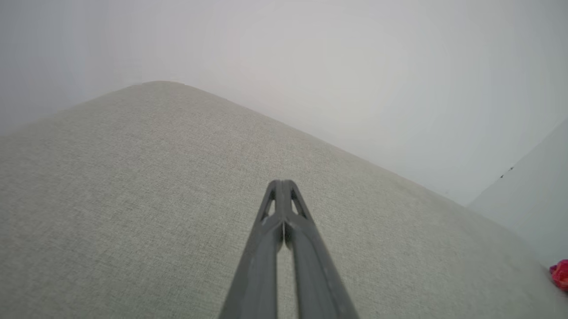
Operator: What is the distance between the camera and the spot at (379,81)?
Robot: I'd say 58.5 centimetres.
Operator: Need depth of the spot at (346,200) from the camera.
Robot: I'd say 32.3 centimetres.
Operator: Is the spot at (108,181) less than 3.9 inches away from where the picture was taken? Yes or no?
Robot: No
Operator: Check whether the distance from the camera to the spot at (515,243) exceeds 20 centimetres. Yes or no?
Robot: Yes
